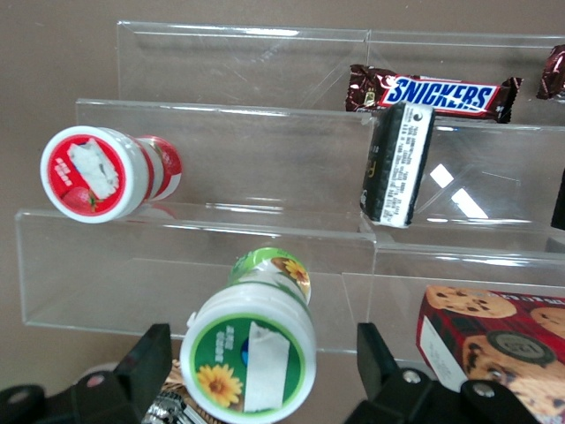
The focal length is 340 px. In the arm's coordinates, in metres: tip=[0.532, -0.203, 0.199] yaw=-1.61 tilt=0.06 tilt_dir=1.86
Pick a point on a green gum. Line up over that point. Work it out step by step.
Green gum: at (252, 353)
Spot straight below the gripper: (265, 329)
Offset right in the image ≈ -0.002 m
Offset up in the image ≈ 0.003 m
Image right, in the arm's axes = (cos(yaw), sin(yaw)) = (cos(-1.61), sin(-1.61)) = (-0.039, -0.999)
Image up, in the arm's axes = (-sin(yaw), cos(yaw)) = (0.999, -0.039)
Move = offset right × image right + offset up × image up = -0.002 × (-0.039, -0.999) + 0.003 × (0.999, -0.039) = (0.003, 0.002) m
Target = tip + move = (0.532, -0.203) + (0.003, 0.002) = (0.535, -0.201) m
Distance to move = √(0.003² + 0.002²) = 0.004 m
Lined up to begin with (within 0.02 m)? 0.004 < 0.02, so yes
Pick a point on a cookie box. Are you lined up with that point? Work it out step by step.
Cookie box: at (494, 340)
Spot straight below the gripper: (265, 329)
Offset right in the image ≈ 0.100 m
Offset up in the image ≈ -0.004 m
Image right, in the arm's axes = (cos(yaw), sin(yaw)) = (cos(-1.61), sin(-1.61)) = (-0.039, -0.999)
Image up, in the arm's axes = (-sin(yaw), cos(yaw)) = (0.999, -0.039)
Move = offset right × image right + offset up × image up = 0.100 × (-0.039, -0.999) + (-0.004) × (0.999, -0.039) = (-0.008, -0.100) m
Target = tip + move = (0.532, -0.203) + (-0.008, -0.100) = (0.524, -0.303) m
Distance to move = √((-0.008)² + (-0.100)²) = 0.100 m
Lined up (within 0.02 m)? 0.100 ≥ 0.02, so no
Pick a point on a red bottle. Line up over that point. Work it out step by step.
Red bottle: at (97, 174)
Spot straight below the gripper: (265, 329)
Offset right in the image ≈ -0.096 m
Offset up in the image ≈ 0.071 m
Image right, in the arm's axes = (cos(yaw), sin(yaw)) = (cos(-1.61), sin(-1.61)) = (-0.039, -0.999)
Image up, in the arm's axes = (-sin(yaw), cos(yaw)) = (0.999, -0.039)
Move = offset right × image right + offset up × image up = -0.096 × (-0.039, -0.999) + 0.071 × (0.999, -0.039) = (0.075, 0.093) m
Target = tip + move = (0.532, -0.203) + (0.075, 0.093) = (0.607, -0.110) m
Distance to move = √(0.075² + 0.093²) = 0.119 m
Lined up to begin with (within 0.02 m)? 0.119 ≥ 0.02, so no
